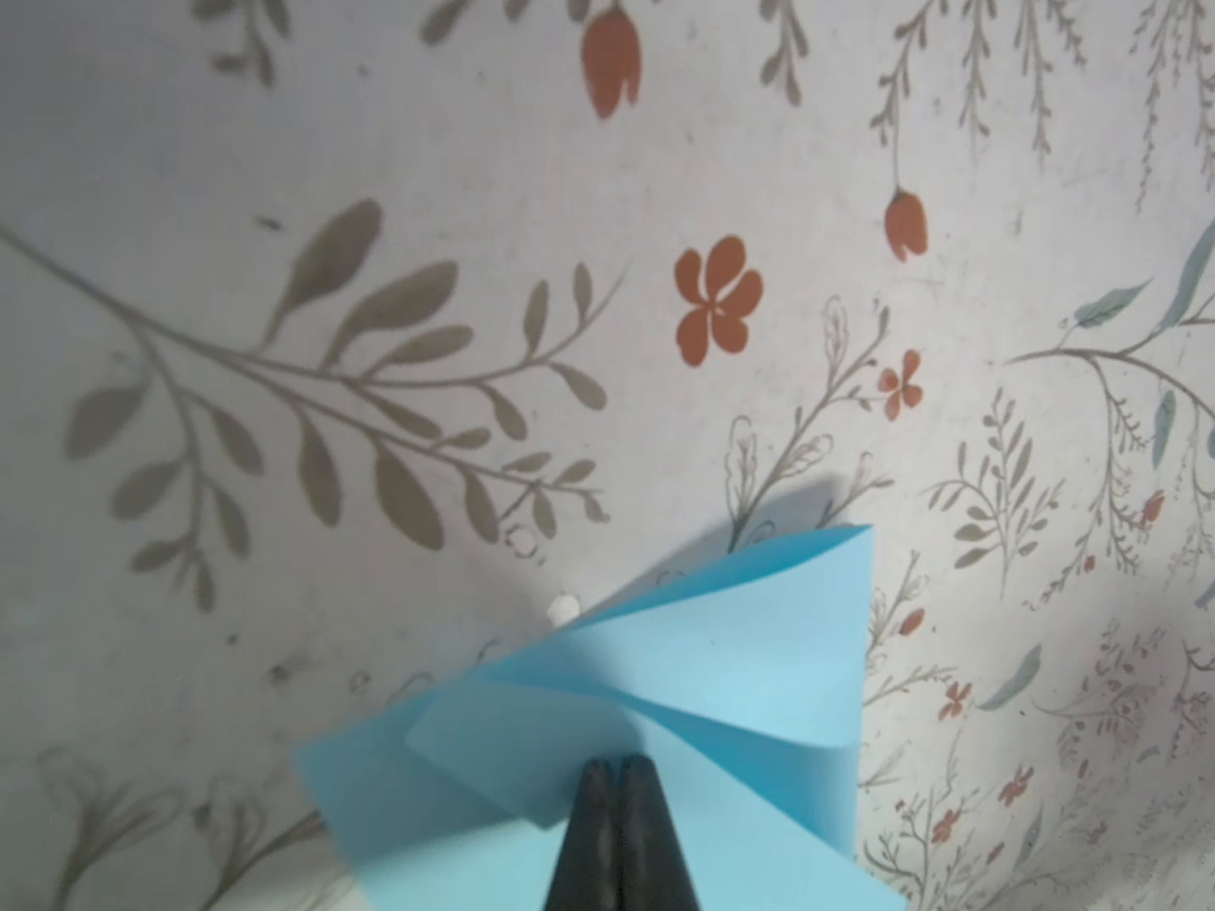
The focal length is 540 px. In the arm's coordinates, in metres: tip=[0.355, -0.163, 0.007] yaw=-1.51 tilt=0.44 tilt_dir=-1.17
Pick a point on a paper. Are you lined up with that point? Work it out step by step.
Paper: pixel (708, 678)
Going straight down, the gripper lands at: (606, 768)
Gap right in the picture ≈ 0.021 m
Gap up in the picture ≈ 0.013 m
Picture right, in the arm's axes = (cos(yaw), sin(yaw)) = (cos(-1.51), sin(-1.51)) = (0.061, -0.998)
Picture up, in the arm's axes = (-sin(yaw), cos(yaw)) = (0.998, 0.061)
Move = gap right × picture right + gap up × picture up = 0.021 × (0.061, -0.998) + 0.013 × (0.998, 0.061) = (0.014, -0.020) m
Goal = tip + move = (0.355, -0.163) + (0.014, -0.020) = (0.369, -0.183) m
Distance to move = √(0.014² + (-0.020)²) = 0.024 m
Lined up (within 0.02 m)? 0.024 ≥ 0.02, so no
